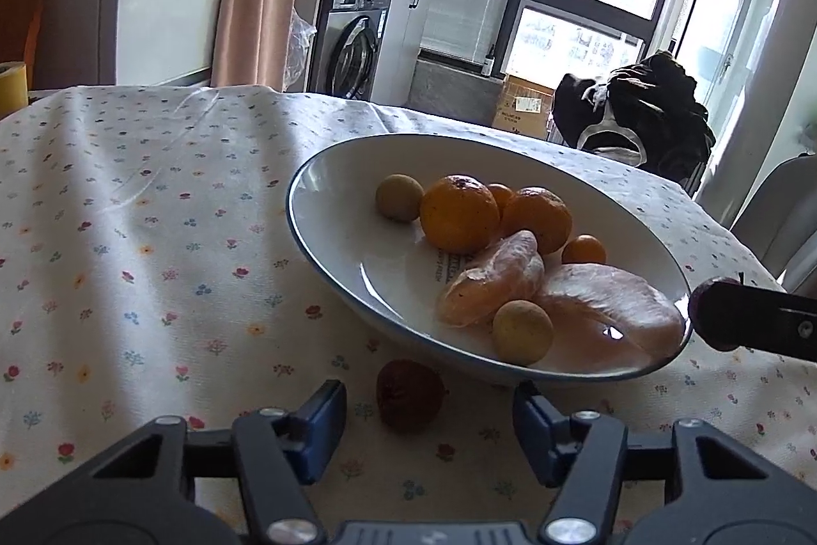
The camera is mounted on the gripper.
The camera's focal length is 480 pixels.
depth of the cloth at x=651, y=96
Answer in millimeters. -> The depth is 1056 millimeters.
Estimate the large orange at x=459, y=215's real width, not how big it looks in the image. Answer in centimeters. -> Best guess: 4.1 centimeters.
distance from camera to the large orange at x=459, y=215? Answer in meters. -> The large orange at x=459, y=215 sits about 0.241 meters away.
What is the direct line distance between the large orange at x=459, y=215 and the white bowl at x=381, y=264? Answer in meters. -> Roughly 0.047 meters.
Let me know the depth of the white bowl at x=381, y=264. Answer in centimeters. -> It's 23.3 centimeters away.
